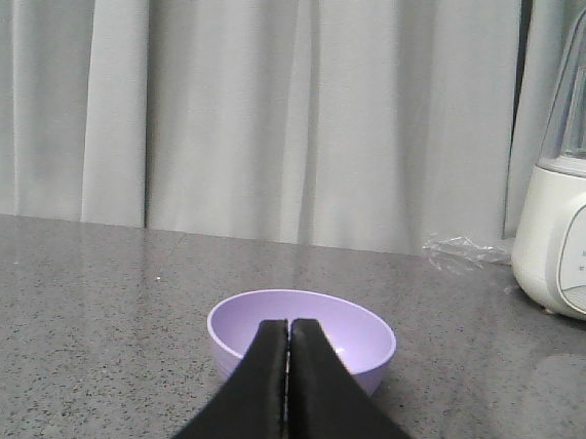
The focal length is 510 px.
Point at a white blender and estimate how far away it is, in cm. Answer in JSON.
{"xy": [576, 185], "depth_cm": 54.9}
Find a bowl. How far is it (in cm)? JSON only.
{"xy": [349, 332], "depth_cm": 40.8}
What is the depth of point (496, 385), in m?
0.43
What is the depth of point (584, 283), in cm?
55.0
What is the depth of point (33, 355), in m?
0.40
